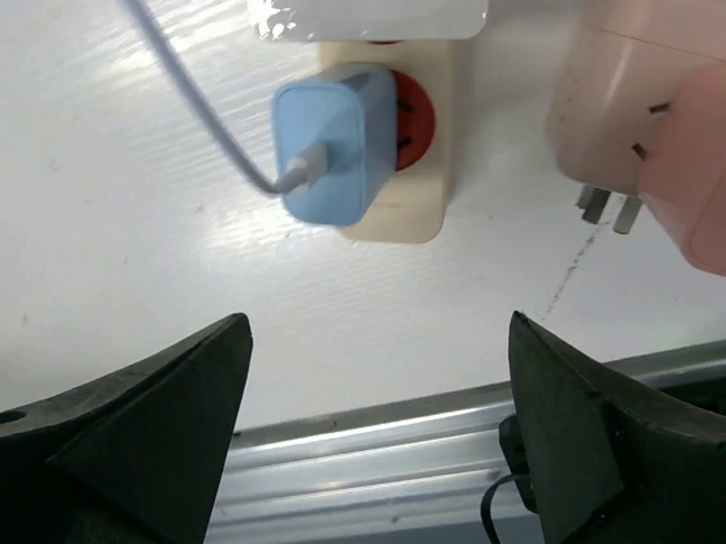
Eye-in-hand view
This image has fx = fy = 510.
- the pink plug lateral side: Right.
- fingertips to the pink plug along approach axis: 0.7 cm.
